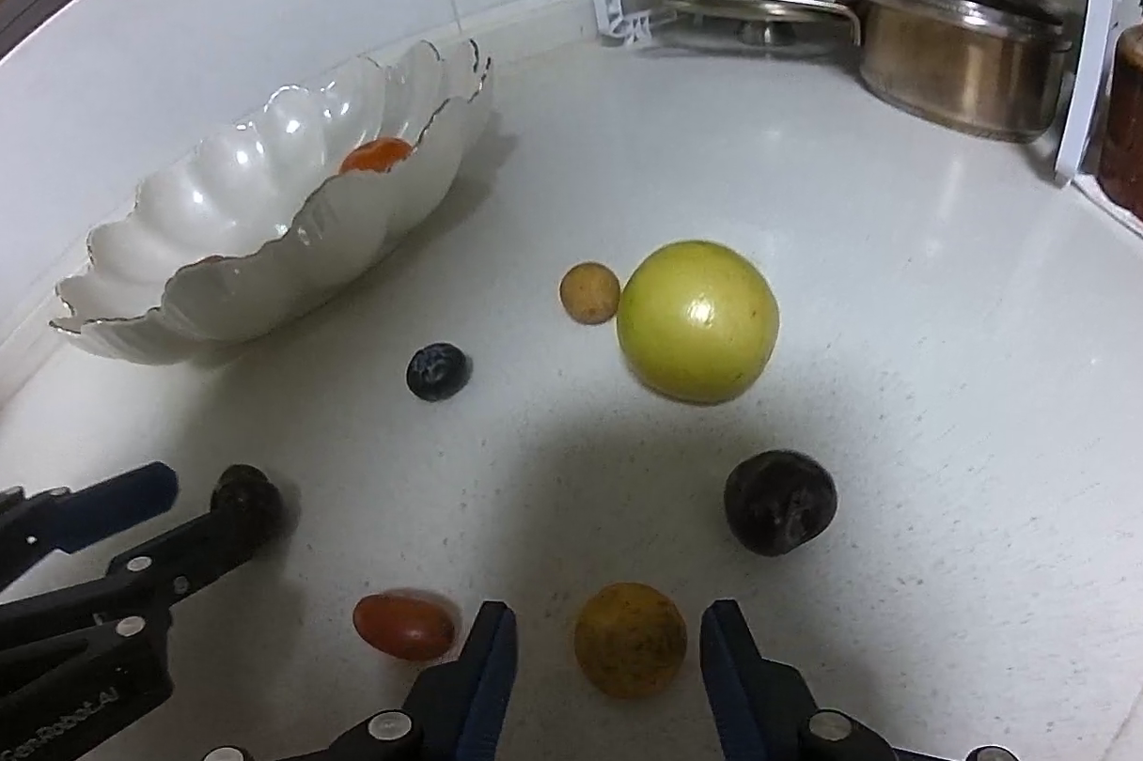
the bowl at pixel x=247, y=231 → the speckled yellow-brown fruit at pixel x=628, y=629 length: 36 cm
the yellow round fruit at pixel x=696, y=324 width (real): 5 cm
the bowl at pixel x=247, y=231 range from camera: 31 cm
